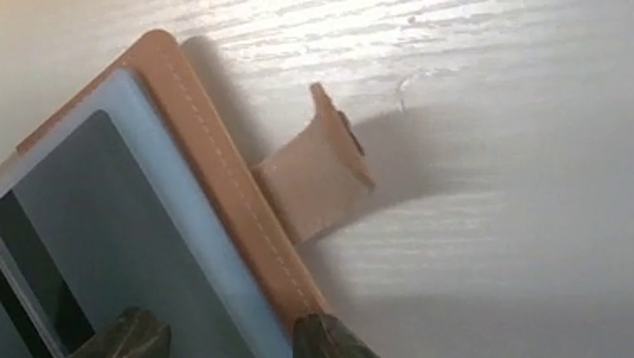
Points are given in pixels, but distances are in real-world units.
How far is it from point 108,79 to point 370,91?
65 mm

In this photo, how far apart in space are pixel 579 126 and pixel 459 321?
0.051 meters

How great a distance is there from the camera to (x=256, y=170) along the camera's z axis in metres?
0.181

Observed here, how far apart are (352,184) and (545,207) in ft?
0.142

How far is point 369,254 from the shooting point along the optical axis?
7.04 inches

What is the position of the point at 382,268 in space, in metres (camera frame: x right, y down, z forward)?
(0.015, 0.022, 0.178)

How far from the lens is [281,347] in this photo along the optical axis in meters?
0.176

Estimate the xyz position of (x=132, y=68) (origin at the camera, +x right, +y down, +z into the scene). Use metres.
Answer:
(-0.046, -0.028, 0.180)

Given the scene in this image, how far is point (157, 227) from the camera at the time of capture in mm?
181

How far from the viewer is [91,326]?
19.0cm

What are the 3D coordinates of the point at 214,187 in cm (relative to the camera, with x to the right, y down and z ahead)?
(-2.6, 0.2, 17.7)

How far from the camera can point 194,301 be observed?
0.592 ft

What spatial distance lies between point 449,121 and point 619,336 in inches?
2.37

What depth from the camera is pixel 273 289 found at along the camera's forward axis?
0.176 m

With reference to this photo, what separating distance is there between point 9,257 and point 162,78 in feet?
0.230

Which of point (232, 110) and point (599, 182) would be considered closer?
point (599, 182)

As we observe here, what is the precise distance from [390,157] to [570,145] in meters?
0.039

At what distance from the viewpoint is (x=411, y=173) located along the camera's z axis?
17.4cm

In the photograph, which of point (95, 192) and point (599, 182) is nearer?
point (599, 182)

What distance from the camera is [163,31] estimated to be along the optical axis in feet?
0.581
